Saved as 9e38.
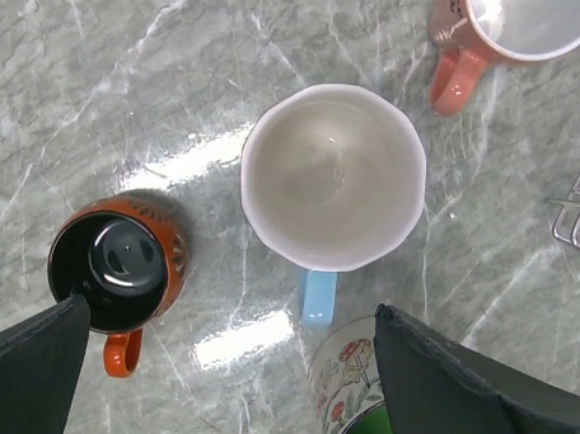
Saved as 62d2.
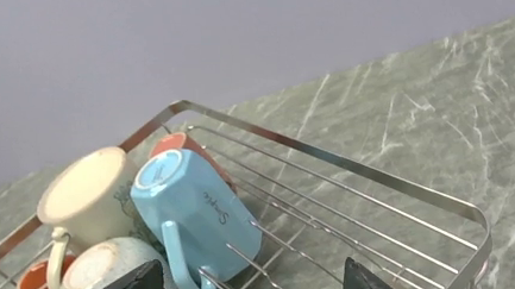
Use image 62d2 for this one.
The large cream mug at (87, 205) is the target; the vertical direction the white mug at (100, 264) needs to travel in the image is up.
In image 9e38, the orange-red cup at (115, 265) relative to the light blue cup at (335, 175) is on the left.
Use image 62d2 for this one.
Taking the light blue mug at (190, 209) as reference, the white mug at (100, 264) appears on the left side in the photo.
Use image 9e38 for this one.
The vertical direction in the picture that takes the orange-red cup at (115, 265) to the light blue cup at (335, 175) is up.
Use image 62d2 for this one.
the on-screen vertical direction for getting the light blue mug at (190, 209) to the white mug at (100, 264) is down
